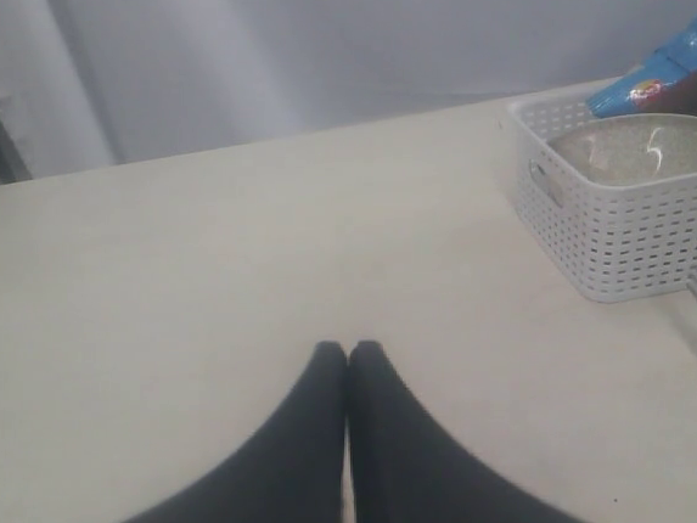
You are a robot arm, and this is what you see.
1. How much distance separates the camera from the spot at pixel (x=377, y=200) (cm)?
55.8 cm
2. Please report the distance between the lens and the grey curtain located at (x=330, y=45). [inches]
29.3 in
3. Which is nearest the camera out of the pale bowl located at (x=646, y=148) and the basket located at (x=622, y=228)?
the basket
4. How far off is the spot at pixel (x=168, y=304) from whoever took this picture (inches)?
18.6 in
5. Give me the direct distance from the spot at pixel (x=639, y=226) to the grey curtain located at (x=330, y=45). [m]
0.493 m
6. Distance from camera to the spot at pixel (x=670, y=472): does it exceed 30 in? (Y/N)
N
